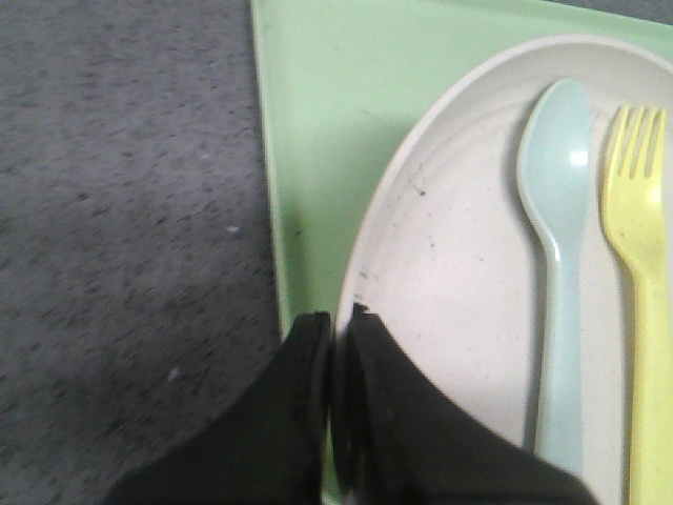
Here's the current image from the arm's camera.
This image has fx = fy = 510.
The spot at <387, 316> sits 5.7in from the camera.
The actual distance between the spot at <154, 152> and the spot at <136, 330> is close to 3.1in.
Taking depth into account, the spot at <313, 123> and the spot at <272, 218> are 2.5in apart.
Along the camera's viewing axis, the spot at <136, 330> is 7.9in out.
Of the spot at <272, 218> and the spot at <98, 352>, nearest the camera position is the spot at <98, 352>.
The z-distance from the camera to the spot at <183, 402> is 7.8in.
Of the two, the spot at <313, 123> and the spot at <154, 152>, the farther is the spot at <313, 123>.
